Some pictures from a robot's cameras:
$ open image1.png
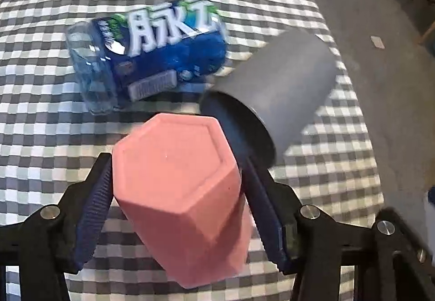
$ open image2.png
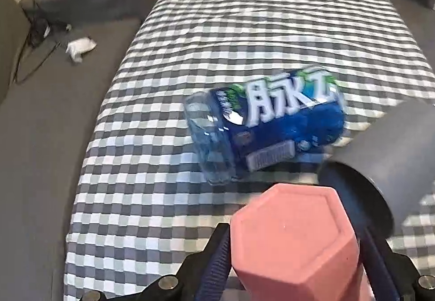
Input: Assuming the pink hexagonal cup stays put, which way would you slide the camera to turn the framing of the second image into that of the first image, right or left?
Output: right
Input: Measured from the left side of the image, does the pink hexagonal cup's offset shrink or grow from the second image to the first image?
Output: shrink
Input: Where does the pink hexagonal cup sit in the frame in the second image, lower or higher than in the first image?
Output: lower
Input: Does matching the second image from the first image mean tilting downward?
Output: no
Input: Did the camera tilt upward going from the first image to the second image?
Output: yes
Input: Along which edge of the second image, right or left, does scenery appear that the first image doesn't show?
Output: left
